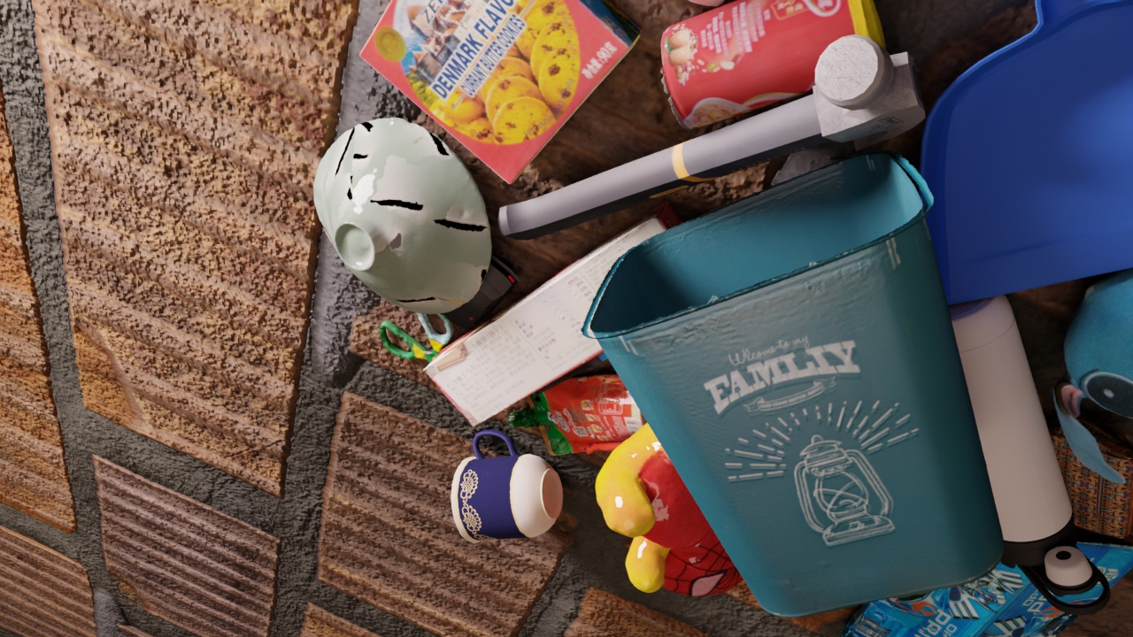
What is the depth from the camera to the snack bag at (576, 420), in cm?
75.4
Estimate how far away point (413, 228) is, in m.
0.62
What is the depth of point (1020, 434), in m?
0.55
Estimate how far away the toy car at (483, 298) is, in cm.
70.4
